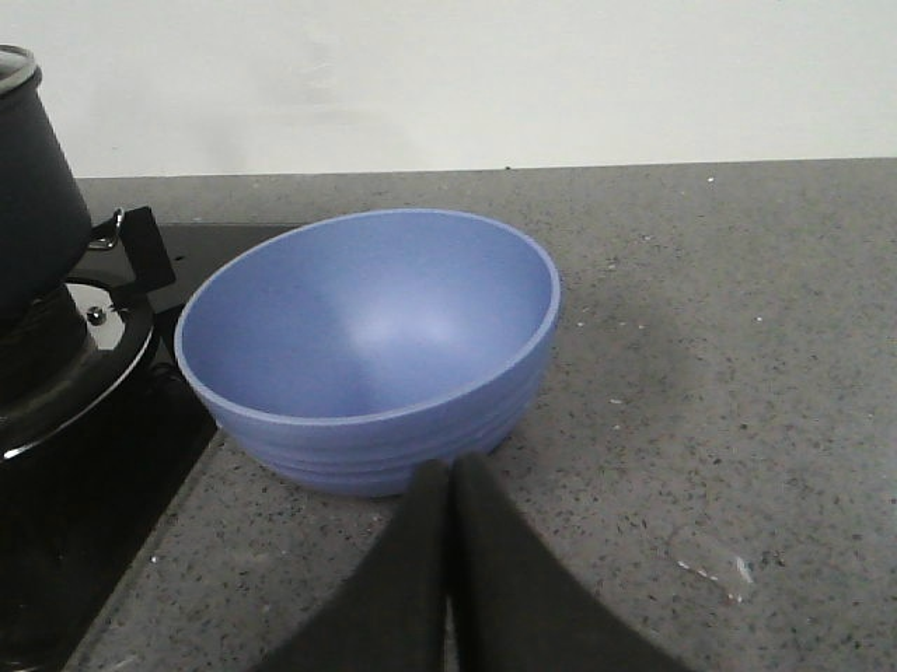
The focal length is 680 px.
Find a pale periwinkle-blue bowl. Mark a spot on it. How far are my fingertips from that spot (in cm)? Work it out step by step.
Where the fingertips would meet: pixel (458, 507), depth ≈ 11.7 cm
Pale periwinkle-blue bowl: pixel (369, 346), depth ≈ 32.8 cm
Forward = object depth - fingertip depth = 32.8 - 11.7 = 21.1 cm
Right of the fingertips ≈ -4.1 cm
Down from the fingertips ≈ -2.0 cm
Straight-line distance = sqrt(forward^2 + right^2 + down^2) = sqrt(21.1^2 + (-4.1)^2 + (-2.0)^2) = 21.6 cm
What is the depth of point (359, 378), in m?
0.320
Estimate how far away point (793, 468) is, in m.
0.268
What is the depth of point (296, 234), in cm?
31.6
